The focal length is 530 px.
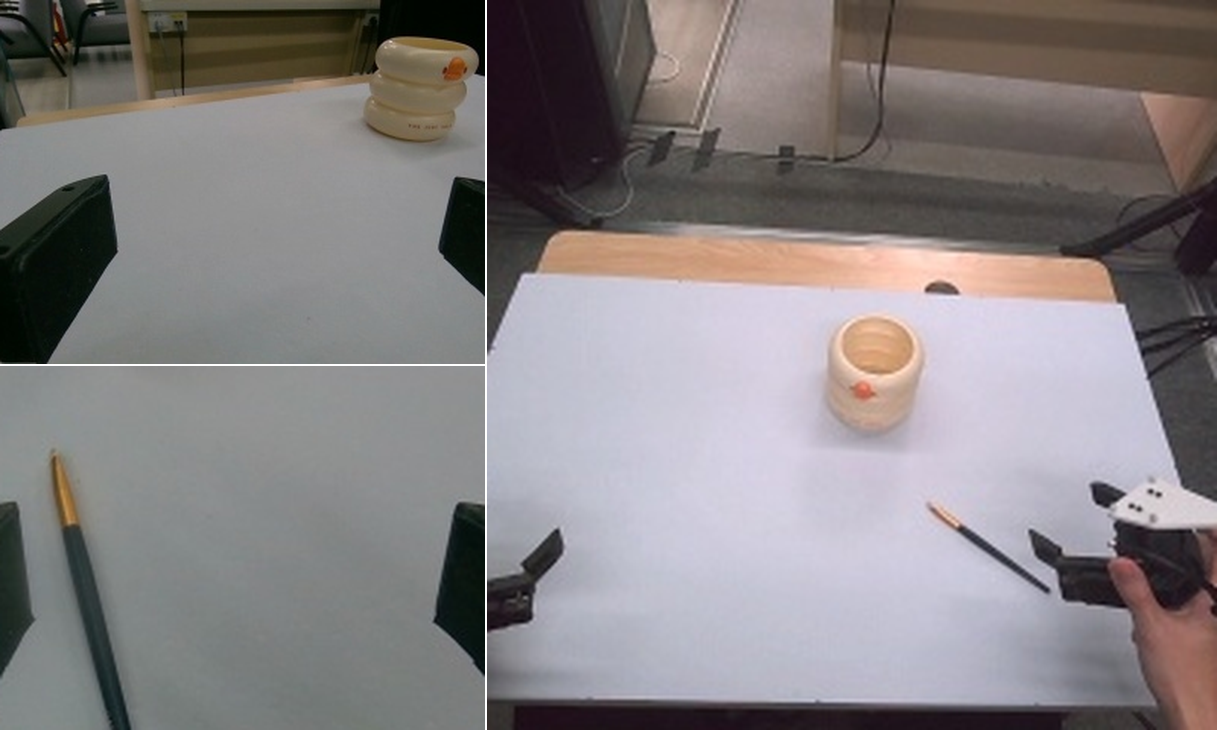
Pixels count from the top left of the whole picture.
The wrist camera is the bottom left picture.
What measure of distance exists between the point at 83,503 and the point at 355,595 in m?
0.113

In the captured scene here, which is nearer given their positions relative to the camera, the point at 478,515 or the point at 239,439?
the point at 478,515

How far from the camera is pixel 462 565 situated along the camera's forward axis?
98 mm

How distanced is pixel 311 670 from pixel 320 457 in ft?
0.318

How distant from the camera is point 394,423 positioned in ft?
0.819

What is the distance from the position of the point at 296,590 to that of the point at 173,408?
0.103m

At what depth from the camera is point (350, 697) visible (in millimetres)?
182

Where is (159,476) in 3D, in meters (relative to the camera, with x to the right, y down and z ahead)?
(-0.035, -0.030, 0.220)

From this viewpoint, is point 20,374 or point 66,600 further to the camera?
point 20,374

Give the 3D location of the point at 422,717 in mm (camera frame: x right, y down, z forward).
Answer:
(60, 57, 181)

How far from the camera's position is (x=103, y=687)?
171 mm

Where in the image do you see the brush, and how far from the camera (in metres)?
(98, 634), 0.179 metres

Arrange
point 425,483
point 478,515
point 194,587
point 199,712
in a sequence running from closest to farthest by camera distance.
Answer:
point 478,515 < point 199,712 < point 194,587 < point 425,483

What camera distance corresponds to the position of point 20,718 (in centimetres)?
16.5

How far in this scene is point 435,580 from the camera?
20.9cm

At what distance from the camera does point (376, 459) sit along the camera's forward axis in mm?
237

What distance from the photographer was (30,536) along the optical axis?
19.9cm

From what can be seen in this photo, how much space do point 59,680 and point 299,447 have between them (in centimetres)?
13.9
